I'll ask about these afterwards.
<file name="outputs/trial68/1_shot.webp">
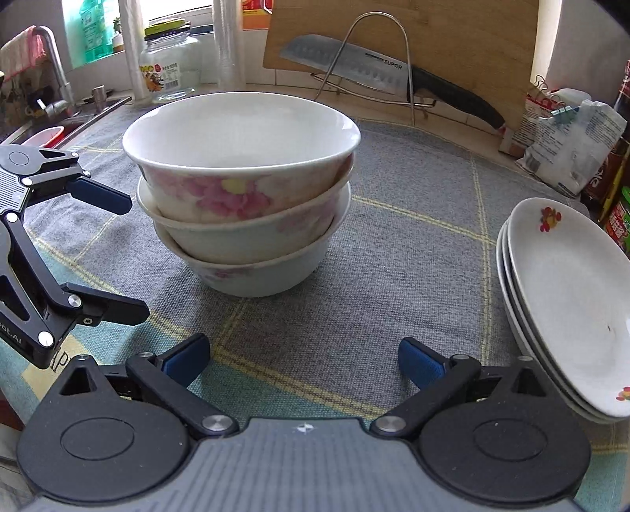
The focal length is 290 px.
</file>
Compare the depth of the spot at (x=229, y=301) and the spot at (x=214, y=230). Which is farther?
the spot at (x=229, y=301)
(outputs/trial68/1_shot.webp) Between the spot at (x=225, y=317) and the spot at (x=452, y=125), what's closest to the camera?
the spot at (x=225, y=317)
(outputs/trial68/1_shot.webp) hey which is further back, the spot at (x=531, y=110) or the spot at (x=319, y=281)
the spot at (x=531, y=110)
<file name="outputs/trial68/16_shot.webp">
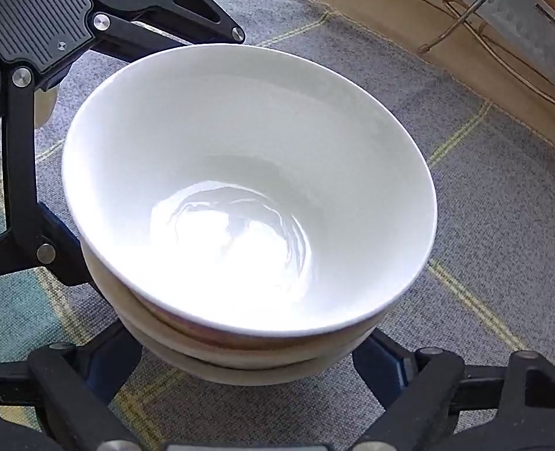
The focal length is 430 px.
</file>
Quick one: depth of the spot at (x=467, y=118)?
0.289 m
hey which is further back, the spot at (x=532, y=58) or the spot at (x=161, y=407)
the spot at (x=532, y=58)
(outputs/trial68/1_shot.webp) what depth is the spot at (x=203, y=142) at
0.157 m
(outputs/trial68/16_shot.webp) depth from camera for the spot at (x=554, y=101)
0.270 m
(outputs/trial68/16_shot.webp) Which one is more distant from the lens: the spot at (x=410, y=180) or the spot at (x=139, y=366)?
the spot at (x=139, y=366)
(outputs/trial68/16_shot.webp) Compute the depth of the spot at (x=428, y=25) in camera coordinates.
0.368 m
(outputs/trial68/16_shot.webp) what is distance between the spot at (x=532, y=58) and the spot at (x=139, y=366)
0.330 m
